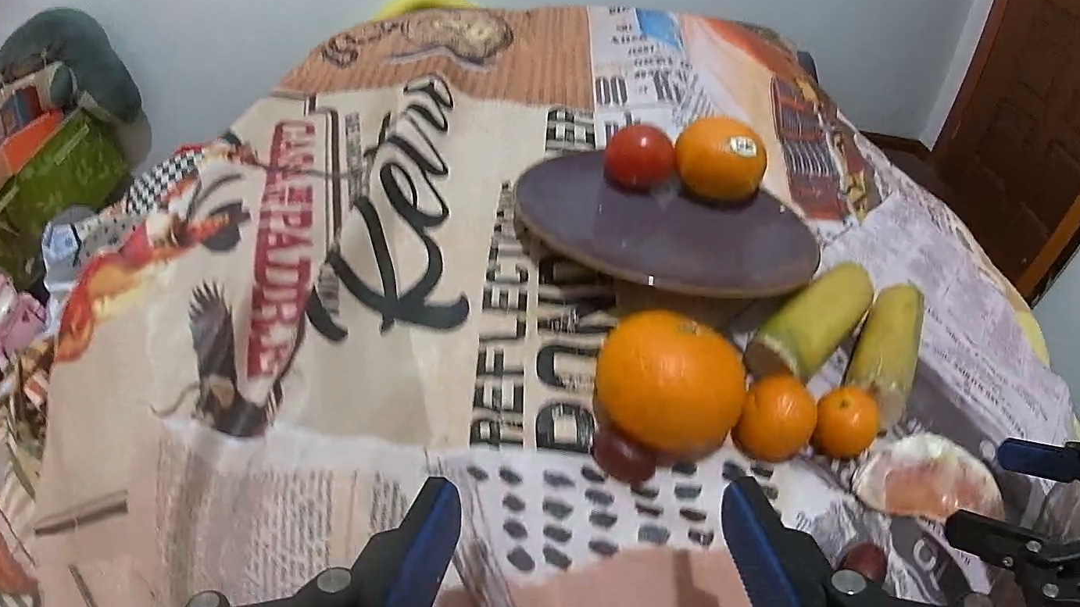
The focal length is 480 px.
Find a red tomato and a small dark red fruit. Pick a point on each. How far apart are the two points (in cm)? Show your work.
Red tomato: pixel (638, 151), depth ≈ 30.4 cm
Small dark red fruit: pixel (629, 462), depth ≈ 19.3 cm
Gap across the image ≈ 18.4 cm
Depth gap = 30.4 - 19.3 = 11.1 cm
Distance = √(gap across the image² + depth gap²) = √(18.4² + 11.1²) = 21.5 cm
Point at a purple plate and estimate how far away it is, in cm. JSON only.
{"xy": [668, 240], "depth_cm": 28.9}
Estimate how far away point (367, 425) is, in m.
0.193
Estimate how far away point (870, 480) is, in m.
0.188
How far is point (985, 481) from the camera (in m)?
0.184
